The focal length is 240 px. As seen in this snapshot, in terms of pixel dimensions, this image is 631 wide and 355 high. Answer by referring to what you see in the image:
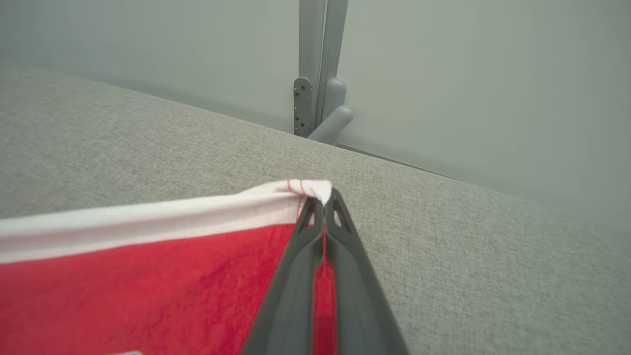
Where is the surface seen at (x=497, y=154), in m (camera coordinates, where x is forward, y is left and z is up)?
(0.457, -0.347, 0.043)

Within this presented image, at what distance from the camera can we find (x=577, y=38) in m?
0.291

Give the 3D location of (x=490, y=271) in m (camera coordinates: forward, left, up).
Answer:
(0.149, -0.109, -0.059)

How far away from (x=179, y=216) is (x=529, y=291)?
8.51 inches

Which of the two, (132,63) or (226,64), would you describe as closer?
(226,64)

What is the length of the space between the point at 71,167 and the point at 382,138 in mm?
475

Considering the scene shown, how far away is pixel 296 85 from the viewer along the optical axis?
0.465 metres

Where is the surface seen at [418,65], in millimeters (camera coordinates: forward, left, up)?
(382, -163, 175)

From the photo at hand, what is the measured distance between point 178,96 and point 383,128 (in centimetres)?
47.2

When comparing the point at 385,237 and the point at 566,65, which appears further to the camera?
the point at 566,65

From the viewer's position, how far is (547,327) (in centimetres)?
13.1

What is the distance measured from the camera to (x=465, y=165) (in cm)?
49.6

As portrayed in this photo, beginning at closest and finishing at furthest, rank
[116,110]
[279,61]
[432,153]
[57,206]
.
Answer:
[57,206], [116,110], [279,61], [432,153]

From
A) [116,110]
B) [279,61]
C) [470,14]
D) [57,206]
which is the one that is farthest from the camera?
[279,61]

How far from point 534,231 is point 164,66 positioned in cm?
65.0

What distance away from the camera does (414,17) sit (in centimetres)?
33.3

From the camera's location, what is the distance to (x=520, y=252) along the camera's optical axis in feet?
0.528

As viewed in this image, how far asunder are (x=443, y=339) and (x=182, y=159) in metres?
0.194

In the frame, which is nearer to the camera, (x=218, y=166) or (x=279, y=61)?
(x=218, y=166)

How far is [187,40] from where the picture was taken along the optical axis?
0.446m

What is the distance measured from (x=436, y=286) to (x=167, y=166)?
18.8 cm

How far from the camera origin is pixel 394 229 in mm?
159

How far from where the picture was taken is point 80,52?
54.1cm
